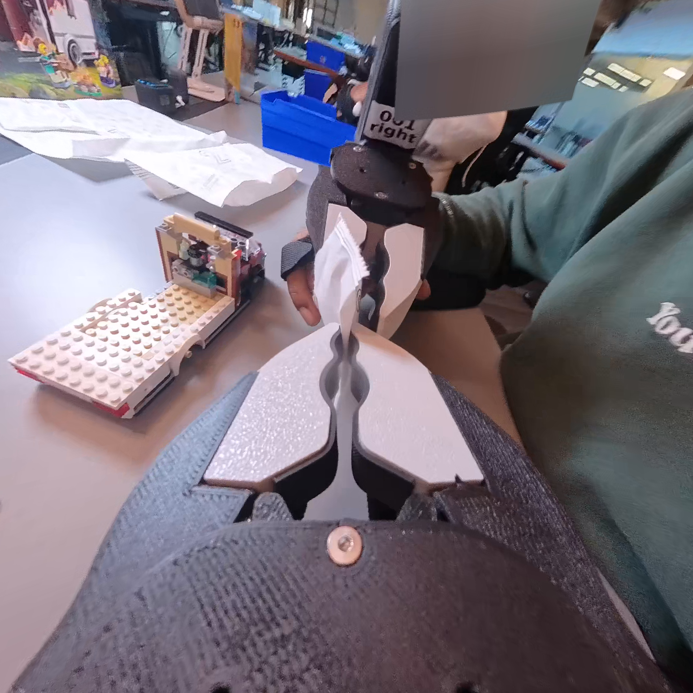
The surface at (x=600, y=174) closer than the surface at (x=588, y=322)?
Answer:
no
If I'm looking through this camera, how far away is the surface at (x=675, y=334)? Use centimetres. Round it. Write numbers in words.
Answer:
eighteen centimetres
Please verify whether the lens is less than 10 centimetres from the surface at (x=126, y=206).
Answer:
no
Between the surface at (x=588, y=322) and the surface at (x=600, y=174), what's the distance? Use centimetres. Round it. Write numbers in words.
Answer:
seventeen centimetres
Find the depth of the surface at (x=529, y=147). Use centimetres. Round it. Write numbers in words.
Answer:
two hundred seventy-one centimetres
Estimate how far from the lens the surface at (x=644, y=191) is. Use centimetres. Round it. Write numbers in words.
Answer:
twenty-five centimetres
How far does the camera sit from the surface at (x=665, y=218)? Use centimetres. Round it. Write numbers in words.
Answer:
twenty-one centimetres
